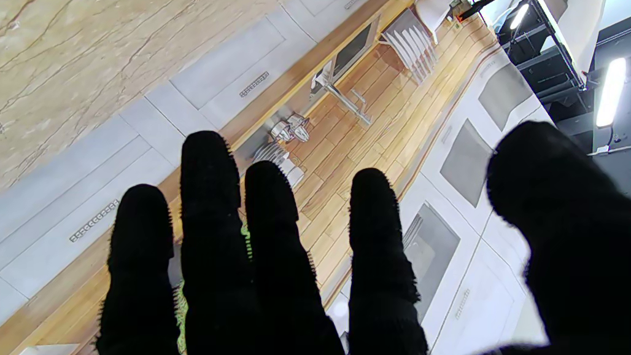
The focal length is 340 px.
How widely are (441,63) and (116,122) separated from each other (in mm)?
769

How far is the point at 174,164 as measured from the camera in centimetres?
52.5

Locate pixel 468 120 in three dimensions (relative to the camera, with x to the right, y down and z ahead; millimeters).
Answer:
(390, -147, 890)

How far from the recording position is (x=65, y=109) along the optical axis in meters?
0.34

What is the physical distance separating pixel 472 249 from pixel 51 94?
774mm

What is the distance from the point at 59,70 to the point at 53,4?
8.2 cm

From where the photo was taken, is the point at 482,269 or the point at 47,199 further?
the point at 482,269

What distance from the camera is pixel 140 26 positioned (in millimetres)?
318

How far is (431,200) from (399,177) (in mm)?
91

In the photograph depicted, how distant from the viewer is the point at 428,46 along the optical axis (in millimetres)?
873

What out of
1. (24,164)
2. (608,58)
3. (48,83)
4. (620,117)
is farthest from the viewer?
(608,58)

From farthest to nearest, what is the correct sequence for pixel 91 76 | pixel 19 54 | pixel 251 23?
1. pixel 251 23
2. pixel 91 76
3. pixel 19 54

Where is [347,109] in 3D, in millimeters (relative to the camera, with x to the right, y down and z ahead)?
(65, -140, 703)

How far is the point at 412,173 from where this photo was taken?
0.73m

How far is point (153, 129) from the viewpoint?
1.701 feet

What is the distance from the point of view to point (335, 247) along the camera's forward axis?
60.5cm

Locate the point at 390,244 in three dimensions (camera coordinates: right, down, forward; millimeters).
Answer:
(25, 22, 113)

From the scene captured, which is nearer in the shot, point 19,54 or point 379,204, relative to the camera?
point 379,204

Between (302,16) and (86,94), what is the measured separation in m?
0.50

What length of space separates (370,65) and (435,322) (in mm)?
551

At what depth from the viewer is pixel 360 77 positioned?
0.74 meters

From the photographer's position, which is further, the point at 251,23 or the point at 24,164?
the point at 251,23

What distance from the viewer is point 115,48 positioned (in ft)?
1.03
